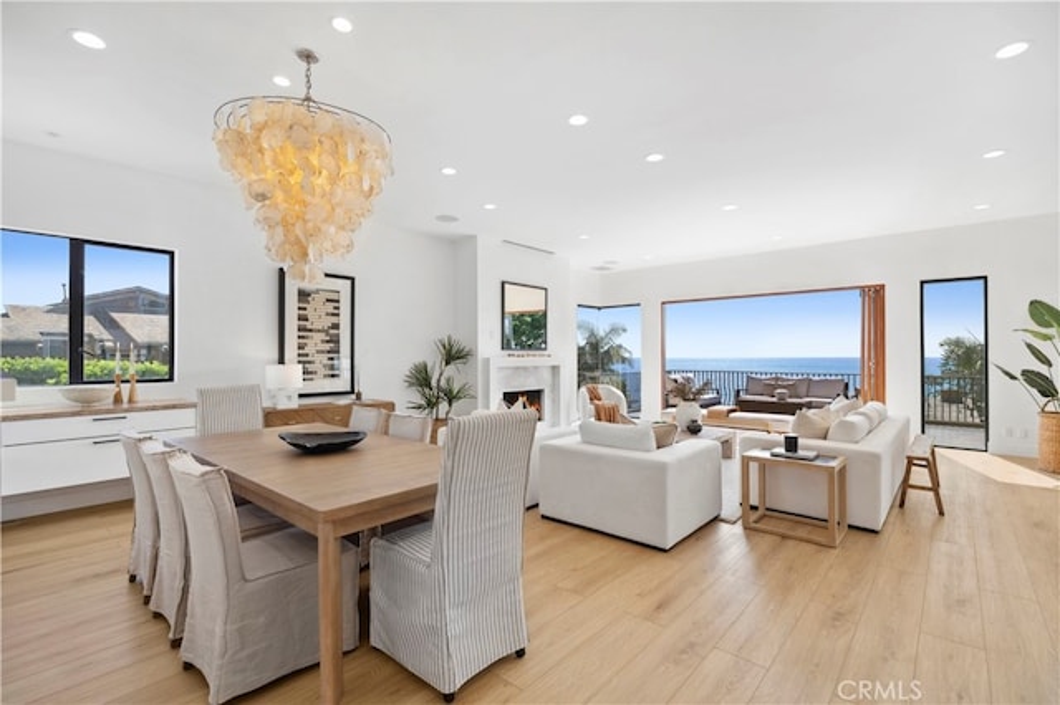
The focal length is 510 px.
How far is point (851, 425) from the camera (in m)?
3.82
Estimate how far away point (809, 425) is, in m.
4.00
